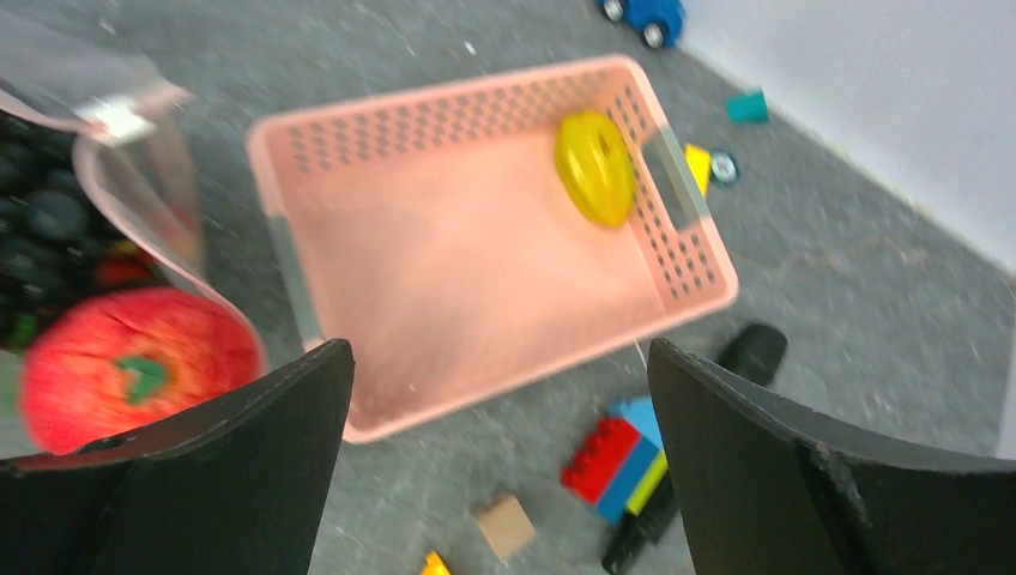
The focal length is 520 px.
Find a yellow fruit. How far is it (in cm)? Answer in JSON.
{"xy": [591, 152], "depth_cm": 41.4}
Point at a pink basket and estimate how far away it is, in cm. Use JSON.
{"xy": [449, 266], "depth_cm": 41.1}
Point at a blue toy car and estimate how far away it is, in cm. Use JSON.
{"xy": [654, 24], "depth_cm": 51.1}
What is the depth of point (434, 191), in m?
0.424
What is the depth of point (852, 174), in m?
0.550
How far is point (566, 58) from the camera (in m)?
0.497
